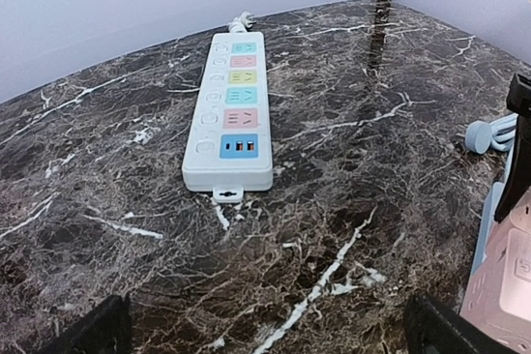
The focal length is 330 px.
Operator: Which side of the white power strip is the pink plug on in the image, left or right?
(A) right (B) left
Robot: A
Operator: With the pink plug as the destination, does the white power strip travel closer to the camera or farther from the camera?
(A) closer (B) farther
Robot: A
Operator: On the screen, to get to the pink plug, which vertical direction does the white power strip need to take?
(A) up (B) down
Robot: B
